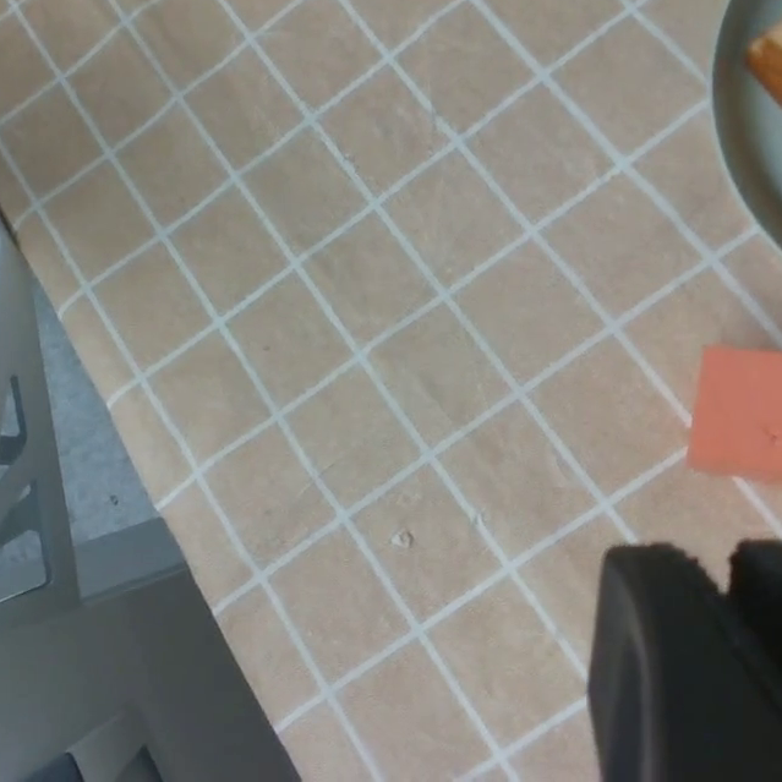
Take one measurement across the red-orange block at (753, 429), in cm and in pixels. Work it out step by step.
Actual size ≈ 3.9 cm
Edge pixels: (747, 476), (764, 351)
Size in the image = sqrt((764 - 747)^2 + (476 - 351)^2) = 126 px
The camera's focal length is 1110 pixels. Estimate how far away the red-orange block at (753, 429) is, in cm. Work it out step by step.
Depth = focal length * actual size / size in the image = 1110 * 3.9 / 126 = 34.4 cm
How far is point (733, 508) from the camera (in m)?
0.37
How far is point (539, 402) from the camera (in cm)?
39.8
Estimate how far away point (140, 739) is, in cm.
59.5
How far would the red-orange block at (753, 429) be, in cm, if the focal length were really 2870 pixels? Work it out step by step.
Depth = focal length * actual size / size in the image = 2870 * 3.9 / 126 = 88.8 cm
